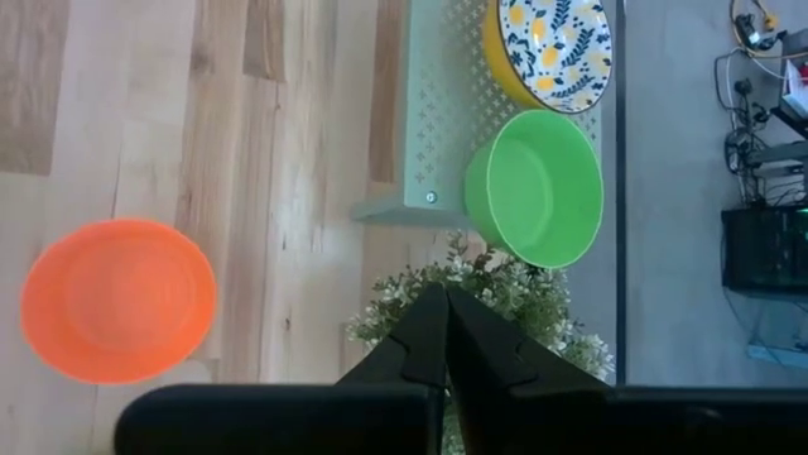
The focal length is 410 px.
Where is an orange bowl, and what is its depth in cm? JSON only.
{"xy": [119, 290], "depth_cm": 32.9}
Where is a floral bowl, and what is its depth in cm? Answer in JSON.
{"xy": [546, 36], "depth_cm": 35.6}
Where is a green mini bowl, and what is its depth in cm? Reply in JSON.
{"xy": [534, 181], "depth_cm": 35.5}
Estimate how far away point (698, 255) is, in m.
2.20
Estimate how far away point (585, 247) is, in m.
0.30
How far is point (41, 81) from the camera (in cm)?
31.5
